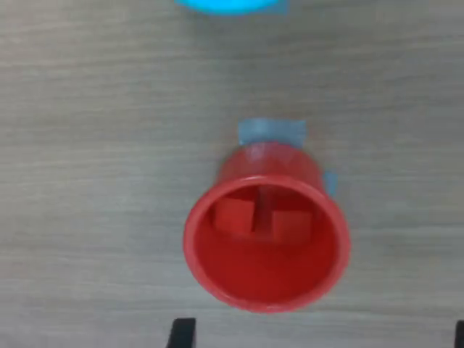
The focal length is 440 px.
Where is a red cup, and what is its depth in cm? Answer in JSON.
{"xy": [267, 243], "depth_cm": 32.2}
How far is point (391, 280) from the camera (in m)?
0.342
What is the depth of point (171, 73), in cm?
28.4
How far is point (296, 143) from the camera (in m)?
0.298
